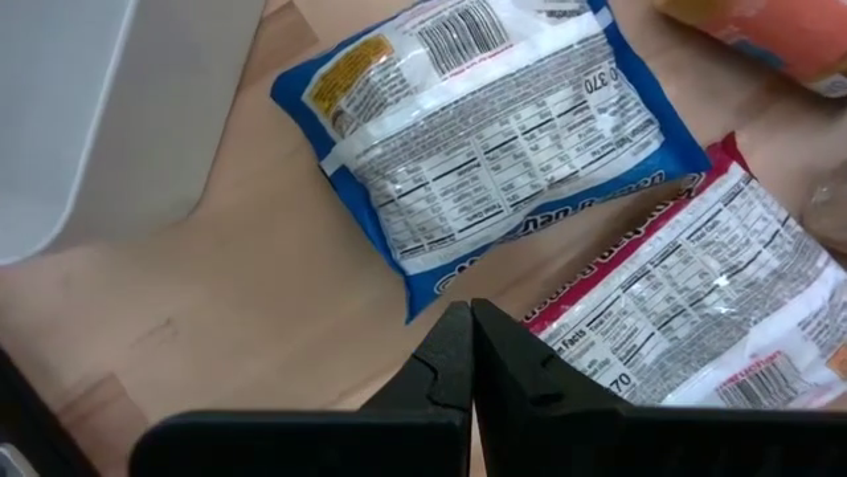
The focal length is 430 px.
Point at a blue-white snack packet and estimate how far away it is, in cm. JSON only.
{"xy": [486, 118], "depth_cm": 16.0}
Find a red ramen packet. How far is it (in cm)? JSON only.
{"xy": [698, 319], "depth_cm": 17.1}
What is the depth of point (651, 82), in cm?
17.7
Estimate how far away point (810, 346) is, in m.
0.168
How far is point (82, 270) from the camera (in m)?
0.200
